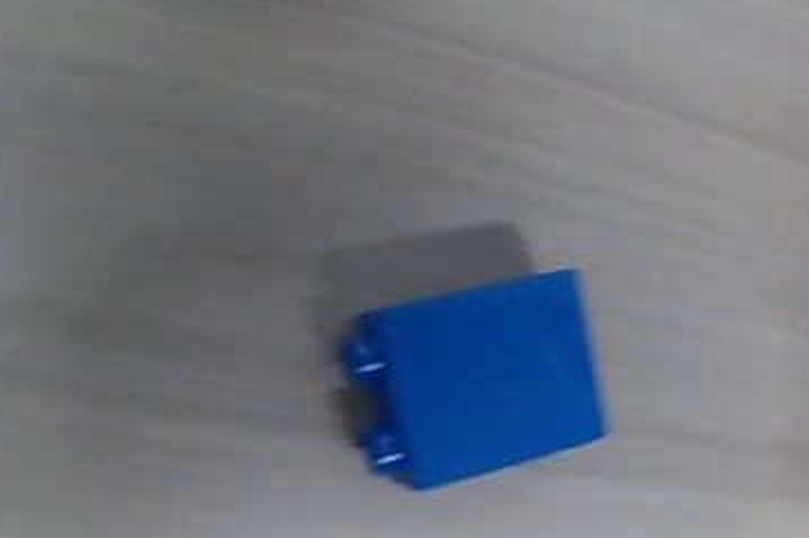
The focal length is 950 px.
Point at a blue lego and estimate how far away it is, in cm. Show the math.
Position in the image: (472, 380)
Edge pixels: (453, 293), (496, 470)
Span in the image = sqrt((496 - 453)^2 + (470 - 293)^2) = 182 px
Actual span ≈ 3.2 cm
Distance = focal length * actual span / span in the image = 950 * 3.2 / 182 = 16.7 cm
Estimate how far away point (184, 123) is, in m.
0.155
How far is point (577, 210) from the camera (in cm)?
18.8
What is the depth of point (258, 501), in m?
0.162
